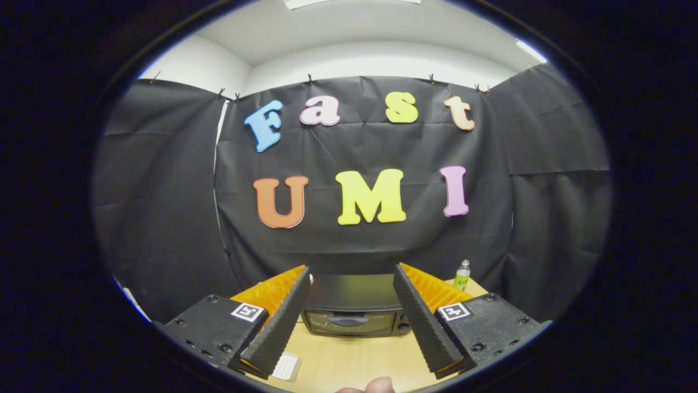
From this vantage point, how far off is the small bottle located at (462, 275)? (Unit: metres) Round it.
0.54 metres
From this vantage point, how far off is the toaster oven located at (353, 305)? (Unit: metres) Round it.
0.41 metres
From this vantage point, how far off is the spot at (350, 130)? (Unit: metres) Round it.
0.90 metres
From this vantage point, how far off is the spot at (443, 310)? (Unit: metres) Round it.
0.06 metres
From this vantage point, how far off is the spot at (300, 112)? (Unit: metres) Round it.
0.91 metres
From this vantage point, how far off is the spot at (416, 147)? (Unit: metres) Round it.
0.90 metres
